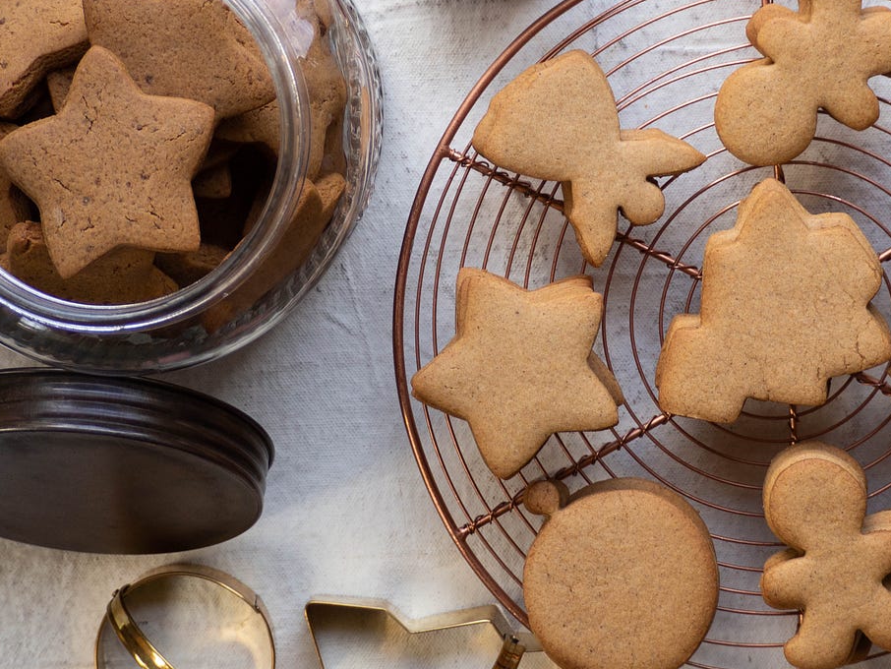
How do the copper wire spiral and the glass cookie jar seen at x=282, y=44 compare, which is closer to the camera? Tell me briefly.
The nearer one is the glass cookie jar.
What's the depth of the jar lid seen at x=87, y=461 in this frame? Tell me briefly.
Approximately 21.0 in.
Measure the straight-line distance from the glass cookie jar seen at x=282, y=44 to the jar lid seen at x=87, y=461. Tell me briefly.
Around 6.6 in, point to point.
